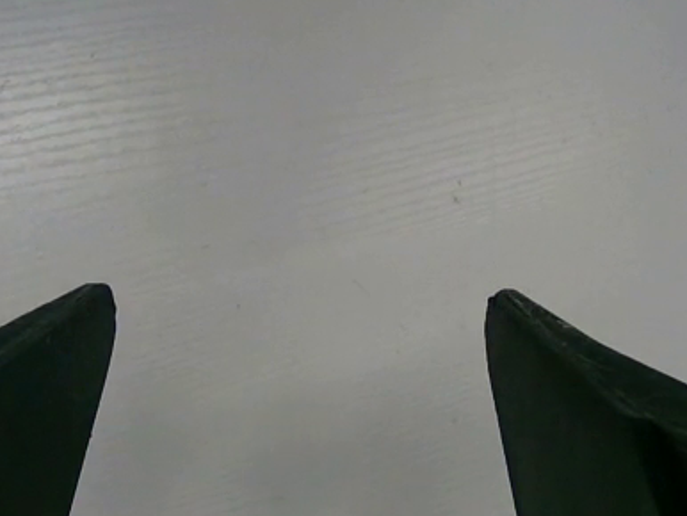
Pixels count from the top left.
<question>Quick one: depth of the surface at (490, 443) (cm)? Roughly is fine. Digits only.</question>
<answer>30</answer>
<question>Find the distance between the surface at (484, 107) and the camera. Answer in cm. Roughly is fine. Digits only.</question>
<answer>30</answer>
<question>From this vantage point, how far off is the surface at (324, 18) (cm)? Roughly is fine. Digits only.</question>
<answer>28</answer>
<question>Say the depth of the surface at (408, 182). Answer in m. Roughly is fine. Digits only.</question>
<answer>0.29</answer>
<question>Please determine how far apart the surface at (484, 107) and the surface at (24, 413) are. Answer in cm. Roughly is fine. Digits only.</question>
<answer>24</answer>
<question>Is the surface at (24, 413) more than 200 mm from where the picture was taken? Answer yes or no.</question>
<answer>No.</answer>
